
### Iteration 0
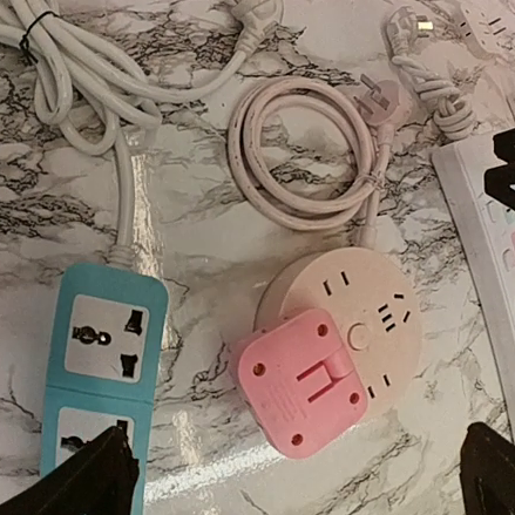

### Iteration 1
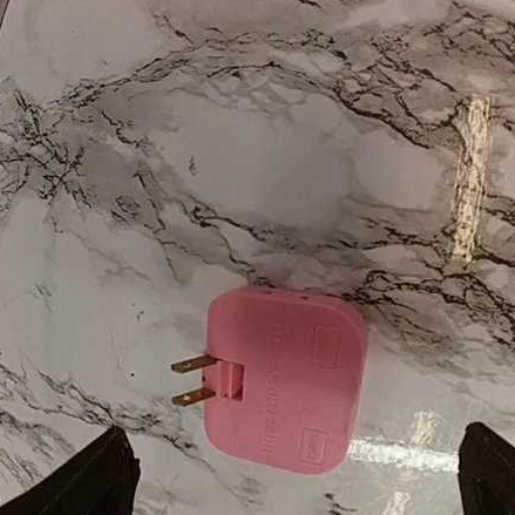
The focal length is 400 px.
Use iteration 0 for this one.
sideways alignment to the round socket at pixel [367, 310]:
right: 1.6 in
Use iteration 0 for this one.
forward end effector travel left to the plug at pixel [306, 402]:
2.6 in
